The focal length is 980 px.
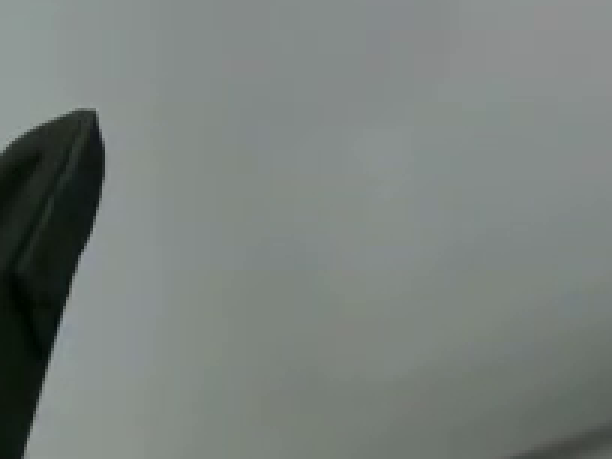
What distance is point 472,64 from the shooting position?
1.147 ft

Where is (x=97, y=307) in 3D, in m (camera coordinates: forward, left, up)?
(0.383, 0.077, -0.030)

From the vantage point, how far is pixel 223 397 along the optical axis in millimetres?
460

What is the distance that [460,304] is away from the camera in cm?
47.0

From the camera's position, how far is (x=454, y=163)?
39.0 cm

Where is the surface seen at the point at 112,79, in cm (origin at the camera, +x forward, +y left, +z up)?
(30.4, 5.7, 4.5)

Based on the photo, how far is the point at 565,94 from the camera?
0.381 meters

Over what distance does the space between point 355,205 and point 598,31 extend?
115mm

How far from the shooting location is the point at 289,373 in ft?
1.521

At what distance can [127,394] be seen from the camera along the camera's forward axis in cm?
43.2

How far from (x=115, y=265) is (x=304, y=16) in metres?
0.121

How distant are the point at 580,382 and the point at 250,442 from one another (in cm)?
21.5

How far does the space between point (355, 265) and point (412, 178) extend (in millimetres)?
51

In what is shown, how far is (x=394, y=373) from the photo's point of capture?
0.498 m

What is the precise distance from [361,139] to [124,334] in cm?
12.5

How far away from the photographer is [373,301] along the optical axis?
0.444 m

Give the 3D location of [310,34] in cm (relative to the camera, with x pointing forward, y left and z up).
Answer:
(31.5, -0.2, 6.2)
